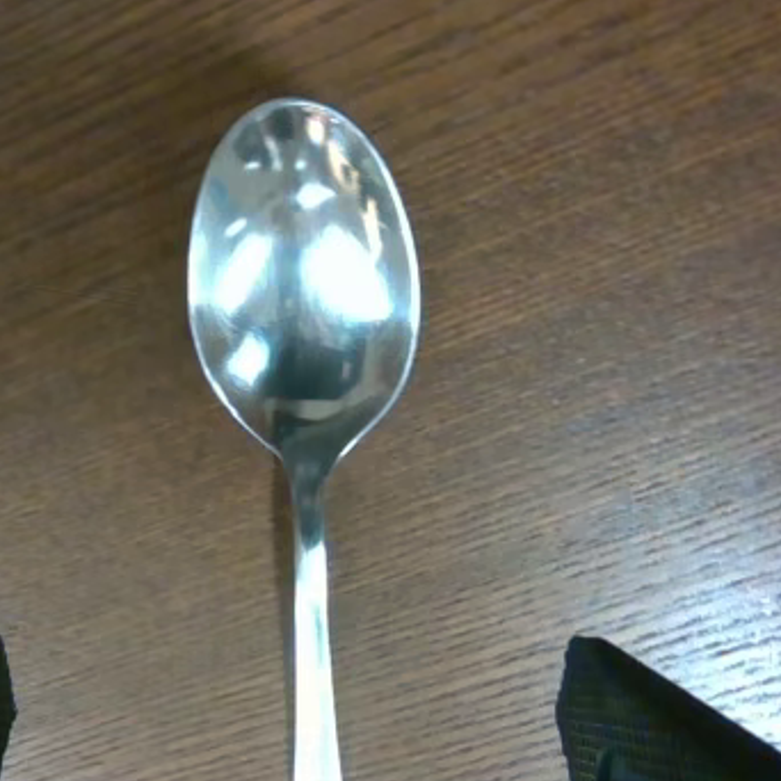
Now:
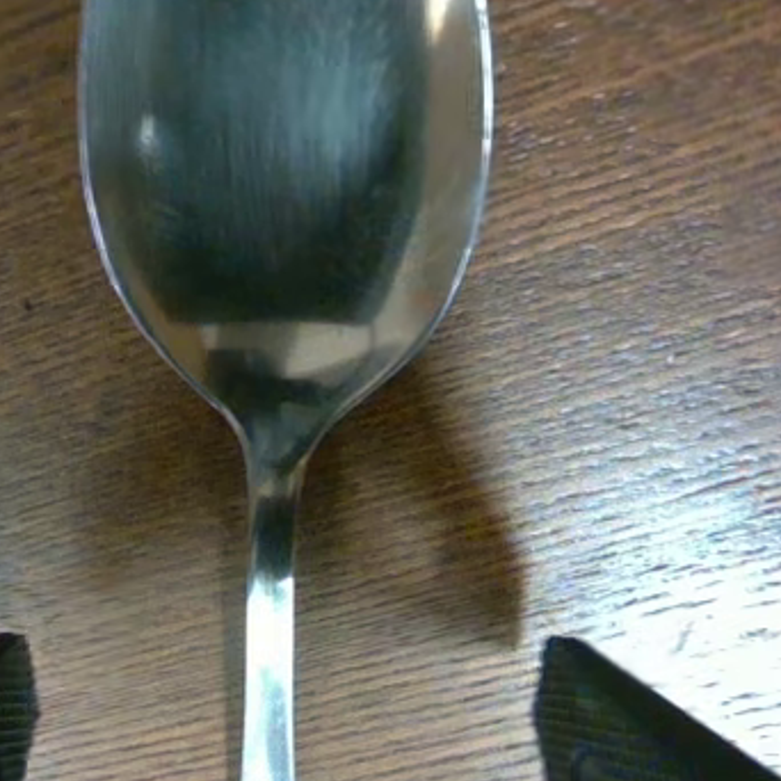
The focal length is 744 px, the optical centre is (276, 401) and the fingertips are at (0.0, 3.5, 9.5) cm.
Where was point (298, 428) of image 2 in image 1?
[322, 455]
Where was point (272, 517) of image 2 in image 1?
[308, 516]
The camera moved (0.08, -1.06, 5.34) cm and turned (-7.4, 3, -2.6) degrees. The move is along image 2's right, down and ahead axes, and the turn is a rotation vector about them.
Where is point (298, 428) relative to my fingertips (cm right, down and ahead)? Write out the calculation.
Match in image 1: (322, 455)
Lens distortion: small
Without the rotation = (322, 455) rotated by (7.4, -3, 2.6) degrees = (283, 360)
Disparity in y = 360 - 428 = -68 px
Pixels from centre = 360 - 401 = -41 px
Depth = (focal length * move down - pixels from centre * move ahead) / disparity = (744 * (-1.06) - (-41) * 5.34) / (-68) = (-788.64 - (-218.94)) / (-68) = -569.7 / (-68) = 8.4 cm
Right of the camera = (x - centre x) * depth / focal length = (298 - 276) * 8.4 / 744 = 0.2 cm
Down from the camera = (y - centre y) * depth / focal length = (428 - 401) * 8.4 / 744 = 0.3 cm
From the fingertips = (right, down, depth) - fingertips = (0.2, 0.3, 8.4) - (0.0, 3.5, 9.5) = (0.2, -3.2, -1.1) cm
If I closed now, would that point be between the fingertips? no
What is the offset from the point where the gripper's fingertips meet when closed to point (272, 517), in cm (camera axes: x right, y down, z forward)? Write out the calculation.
Match in image 1: (308, 516)
Lens distortion: small
Without the rotation = (308, 516) rotated by (7.4, -3, 2.6) degrees = (266, 419)
Disparity in y = 419 - 517 = -98 px
Pixels from centre = 419 - 401 = 18 px
Depth = (focal length * move down - pixels from centre * move ahead) / disparity = (744 * (-1.06) - 18 * 5.34) / (-98) = (-788.64 - 96.12) / (-98) = -884.76 / (-98) = 9.0 cm
Right of the camera = (x - centre x) * depth / focal length = (272 - 276) * 9.0 / 744 = 0.0 cm
Down from the camera = (y - centre y) * depth / focal length = (517 - 401) * 9.0 / 744 = 1.4 cm
From the fingertips = (right, down, depth) - fingertips = (0.0, 1.4, 9.0) - (0.0, 3.5, 9.5) = (0.0, -2.1, -0.5) cm
If I closed now, would that point be between the fingertips? no
